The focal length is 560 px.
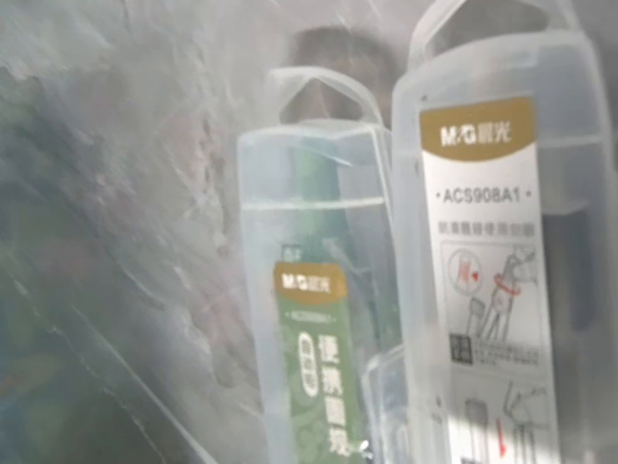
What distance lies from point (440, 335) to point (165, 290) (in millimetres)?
123

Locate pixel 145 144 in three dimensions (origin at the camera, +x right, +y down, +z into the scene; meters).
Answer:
(-0.048, -0.027, 0.199)

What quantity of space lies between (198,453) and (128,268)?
0.206ft

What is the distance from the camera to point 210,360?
19.4 cm

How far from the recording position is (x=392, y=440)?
0.395ft

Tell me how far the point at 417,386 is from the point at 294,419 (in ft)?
0.129

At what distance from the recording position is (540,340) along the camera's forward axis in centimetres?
8.7

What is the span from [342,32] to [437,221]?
5.6 centimetres

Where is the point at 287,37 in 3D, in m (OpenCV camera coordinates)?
(-0.004, -0.046, 0.145)

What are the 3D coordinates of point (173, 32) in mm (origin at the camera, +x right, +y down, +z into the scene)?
(-37, -55, 178)

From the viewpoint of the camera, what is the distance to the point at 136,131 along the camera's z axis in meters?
0.202

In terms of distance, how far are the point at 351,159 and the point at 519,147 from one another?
43mm

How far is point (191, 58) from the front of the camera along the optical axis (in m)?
0.174

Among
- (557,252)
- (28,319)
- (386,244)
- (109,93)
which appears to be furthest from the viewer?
(28,319)

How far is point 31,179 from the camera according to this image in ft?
0.857

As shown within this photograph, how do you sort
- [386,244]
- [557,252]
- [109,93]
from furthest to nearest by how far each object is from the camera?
[109,93], [386,244], [557,252]

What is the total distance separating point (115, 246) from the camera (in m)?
0.223

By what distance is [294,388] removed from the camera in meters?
0.139

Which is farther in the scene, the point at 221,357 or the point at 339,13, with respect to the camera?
the point at 221,357

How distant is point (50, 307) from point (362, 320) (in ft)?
0.605

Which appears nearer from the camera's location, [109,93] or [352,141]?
[352,141]

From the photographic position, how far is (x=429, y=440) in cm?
10.9

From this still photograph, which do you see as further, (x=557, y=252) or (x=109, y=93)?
(x=109, y=93)
